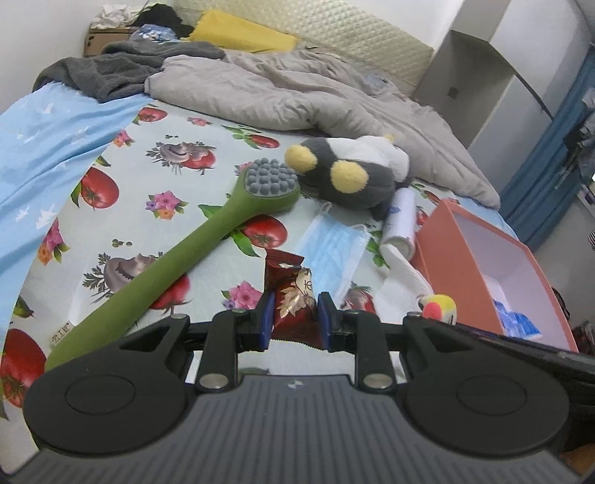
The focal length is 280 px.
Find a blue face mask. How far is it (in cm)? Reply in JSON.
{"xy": [331, 247], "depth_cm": 41.5}
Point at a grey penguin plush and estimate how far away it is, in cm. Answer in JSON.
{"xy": [358, 174], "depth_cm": 40.2}
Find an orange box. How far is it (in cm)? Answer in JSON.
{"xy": [472, 263], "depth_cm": 32.2}
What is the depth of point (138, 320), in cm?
23.4
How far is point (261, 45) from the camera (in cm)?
132.4
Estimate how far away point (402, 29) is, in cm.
150.9
